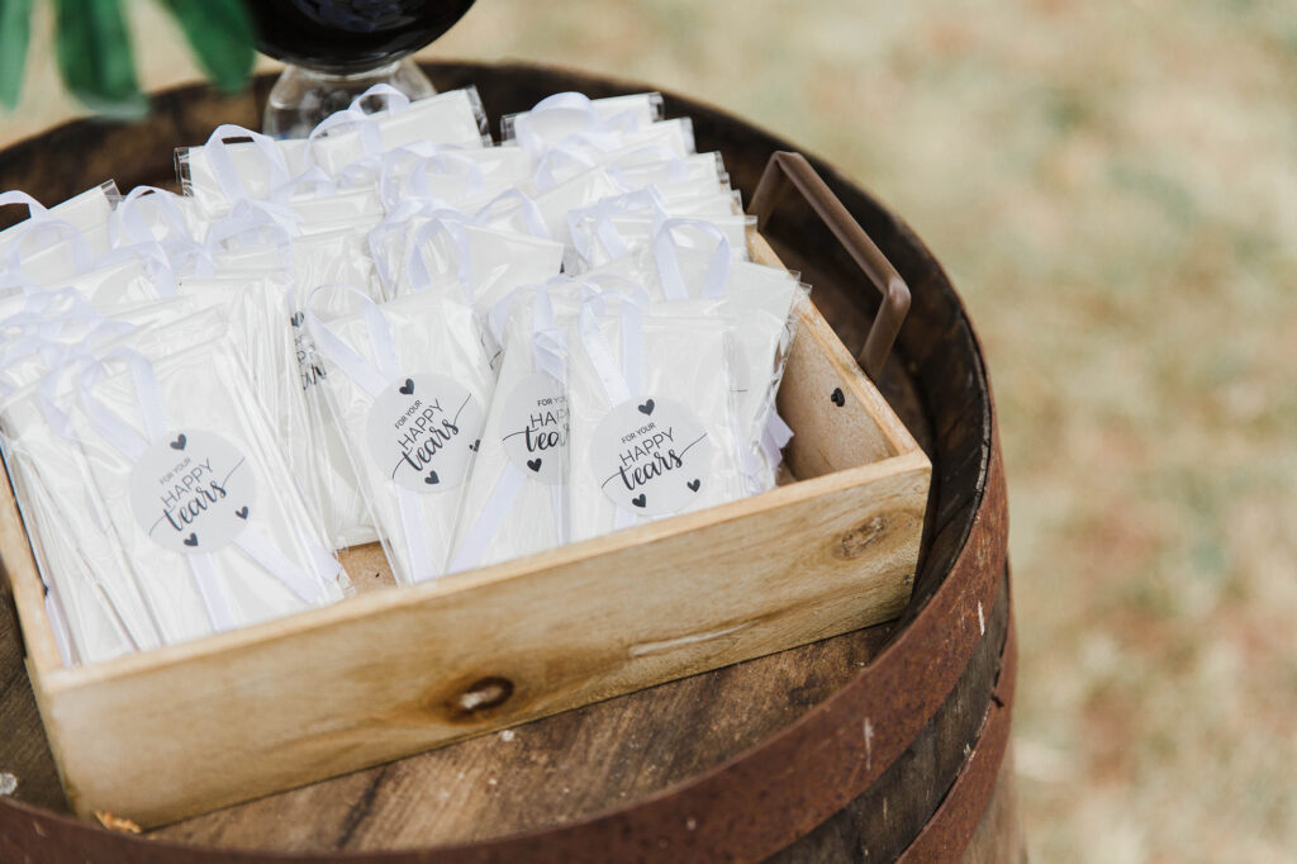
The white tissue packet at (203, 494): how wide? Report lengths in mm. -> 62 millimeters
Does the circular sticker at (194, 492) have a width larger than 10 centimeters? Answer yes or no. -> no
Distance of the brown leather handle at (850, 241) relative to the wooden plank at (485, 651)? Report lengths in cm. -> 20 centimeters
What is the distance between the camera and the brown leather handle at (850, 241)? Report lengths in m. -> 0.66 meters
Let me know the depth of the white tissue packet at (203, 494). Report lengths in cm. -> 61 centimeters
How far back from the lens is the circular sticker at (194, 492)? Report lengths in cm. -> 61 centimeters
